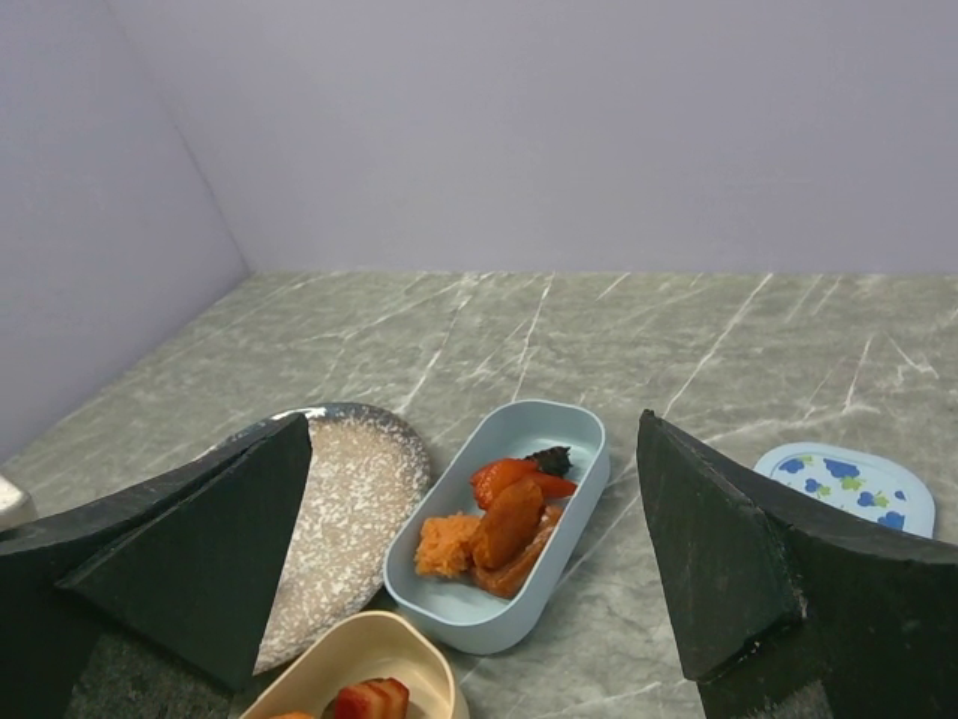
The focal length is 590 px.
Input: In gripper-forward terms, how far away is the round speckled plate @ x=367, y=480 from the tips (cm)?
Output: Roughly 15.5 cm
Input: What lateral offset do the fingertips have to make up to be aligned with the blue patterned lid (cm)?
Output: Right 24.4 cm
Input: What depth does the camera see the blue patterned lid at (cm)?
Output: Roughly 37.5 cm
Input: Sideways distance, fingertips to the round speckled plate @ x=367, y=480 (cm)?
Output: Left 9.9 cm
